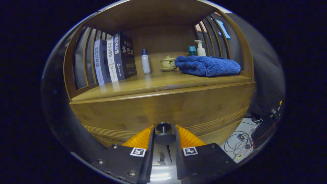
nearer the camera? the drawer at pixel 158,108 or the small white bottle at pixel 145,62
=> the drawer
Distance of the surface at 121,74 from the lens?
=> roughly 11.6 in
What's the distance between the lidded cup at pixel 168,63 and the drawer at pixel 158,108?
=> roughly 10.5 in
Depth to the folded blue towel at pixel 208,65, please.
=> roughly 5.8 in
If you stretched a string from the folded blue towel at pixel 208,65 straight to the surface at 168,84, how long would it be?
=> roughly 3.9 in
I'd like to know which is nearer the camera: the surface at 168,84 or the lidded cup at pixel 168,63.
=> the surface at 168,84
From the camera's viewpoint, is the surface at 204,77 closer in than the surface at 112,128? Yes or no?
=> no
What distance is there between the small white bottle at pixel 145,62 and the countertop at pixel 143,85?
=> roughly 9.4 in
